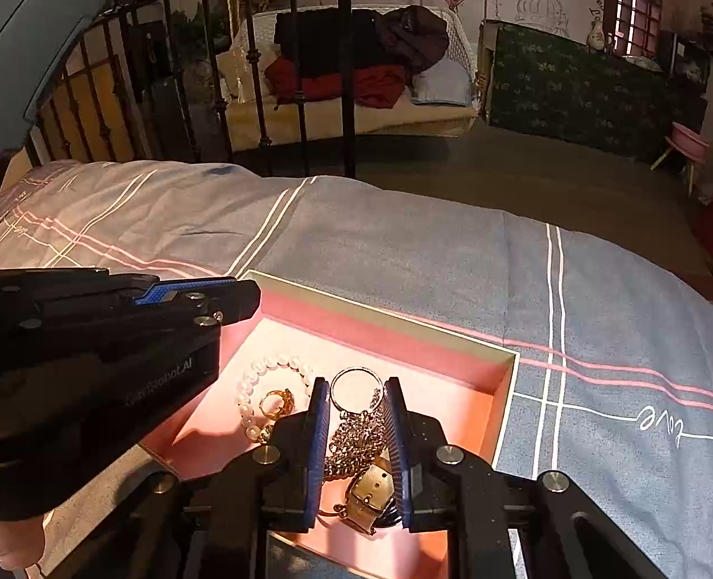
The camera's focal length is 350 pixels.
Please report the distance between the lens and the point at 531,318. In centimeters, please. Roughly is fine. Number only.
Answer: 27
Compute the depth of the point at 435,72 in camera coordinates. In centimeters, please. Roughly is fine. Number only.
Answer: 126
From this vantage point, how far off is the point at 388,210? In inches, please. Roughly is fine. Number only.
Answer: 16
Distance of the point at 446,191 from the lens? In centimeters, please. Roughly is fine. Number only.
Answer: 143
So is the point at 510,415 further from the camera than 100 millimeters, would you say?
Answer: yes
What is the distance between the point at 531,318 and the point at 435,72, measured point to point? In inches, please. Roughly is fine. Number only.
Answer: 54
